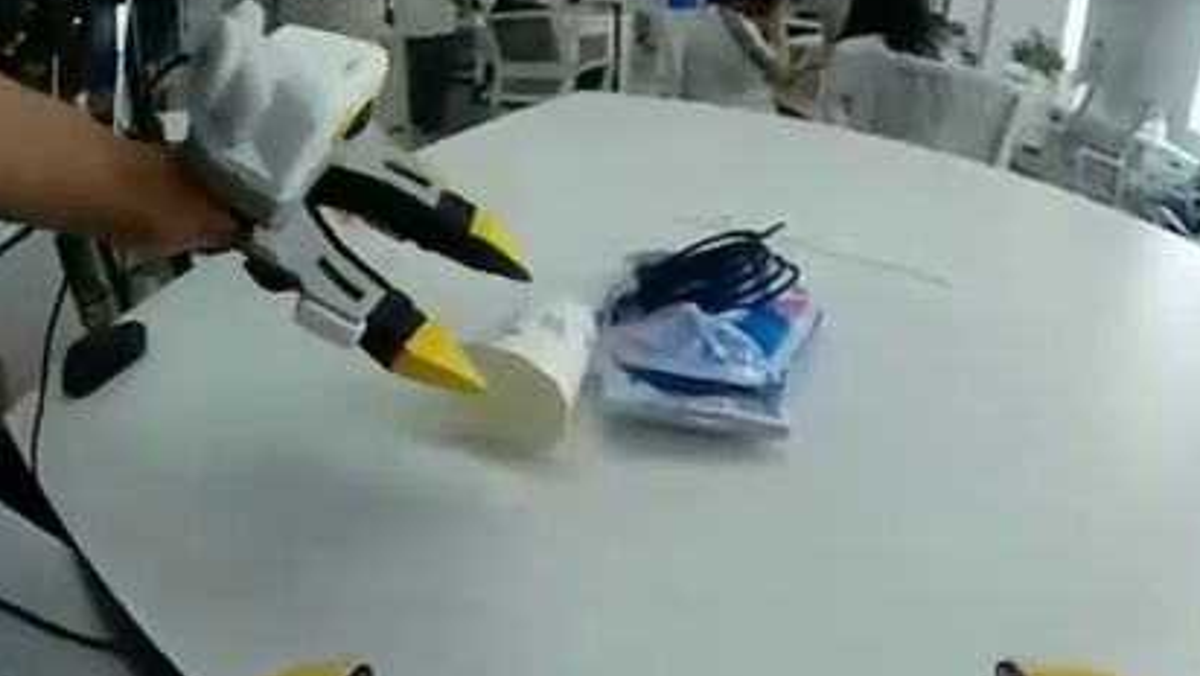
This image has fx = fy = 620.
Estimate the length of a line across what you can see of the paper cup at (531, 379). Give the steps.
Physical span ~ 7.7 cm
Endpoints: (531, 310), (531, 450)
Span in pixels = 450 - 310 = 140 px
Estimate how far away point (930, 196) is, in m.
0.750
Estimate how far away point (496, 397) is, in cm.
31.5
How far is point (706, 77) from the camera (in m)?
1.837
